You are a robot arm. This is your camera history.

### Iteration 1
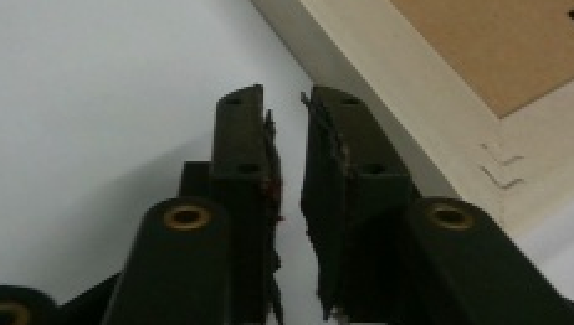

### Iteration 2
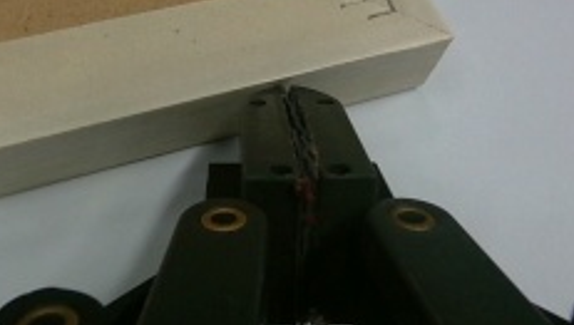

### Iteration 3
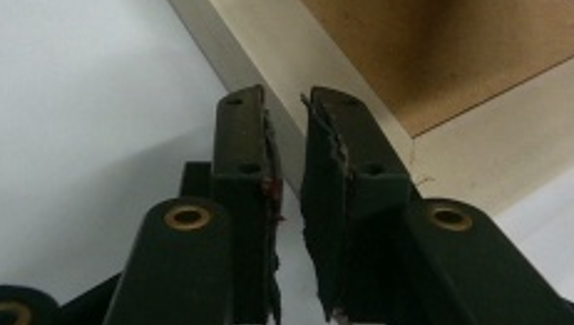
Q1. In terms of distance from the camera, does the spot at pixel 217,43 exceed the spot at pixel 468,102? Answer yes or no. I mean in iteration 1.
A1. yes

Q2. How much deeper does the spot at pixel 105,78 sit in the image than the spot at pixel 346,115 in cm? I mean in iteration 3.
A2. It's 4.2 cm deeper.

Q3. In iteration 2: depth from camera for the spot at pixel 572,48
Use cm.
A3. Depth: 18.3 cm.

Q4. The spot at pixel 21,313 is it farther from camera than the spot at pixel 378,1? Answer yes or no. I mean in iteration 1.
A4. no

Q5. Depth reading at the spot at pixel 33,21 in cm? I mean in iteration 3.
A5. 13.7 cm, roughly.

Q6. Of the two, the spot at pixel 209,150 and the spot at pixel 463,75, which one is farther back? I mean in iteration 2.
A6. The spot at pixel 463,75 is the more distant one.

